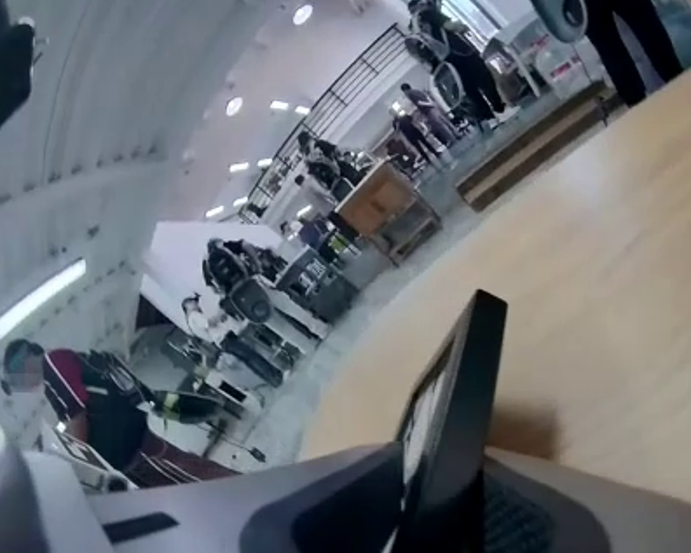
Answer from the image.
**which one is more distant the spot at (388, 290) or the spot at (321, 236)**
spot at (321, 236)

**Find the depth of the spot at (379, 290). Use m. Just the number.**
2.44

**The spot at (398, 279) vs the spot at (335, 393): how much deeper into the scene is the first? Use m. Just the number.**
1.85

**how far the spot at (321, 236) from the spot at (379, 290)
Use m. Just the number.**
1.79

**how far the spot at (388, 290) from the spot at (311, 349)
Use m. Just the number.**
1.29

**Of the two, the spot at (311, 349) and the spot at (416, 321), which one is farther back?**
spot at (311, 349)

